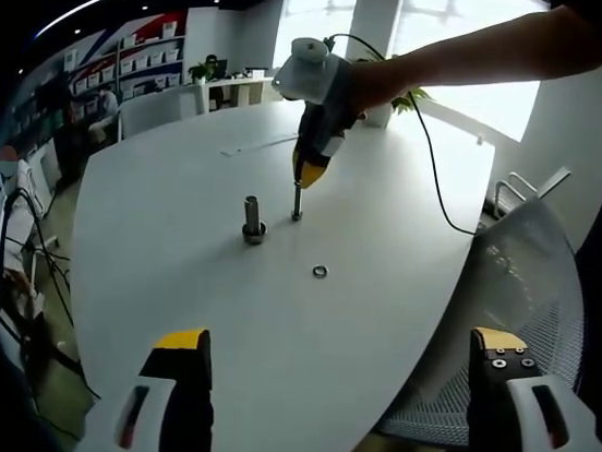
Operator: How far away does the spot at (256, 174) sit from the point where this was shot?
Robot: approx. 19.3 inches
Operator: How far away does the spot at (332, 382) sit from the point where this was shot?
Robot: approx. 7.2 inches
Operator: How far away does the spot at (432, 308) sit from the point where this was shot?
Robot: approx. 9.8 inches
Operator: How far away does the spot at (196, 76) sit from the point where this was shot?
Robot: approx. 96.2 inches
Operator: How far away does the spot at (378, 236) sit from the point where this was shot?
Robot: approx. 13.9 inches
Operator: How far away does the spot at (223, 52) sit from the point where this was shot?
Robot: approx. 140.3 inches
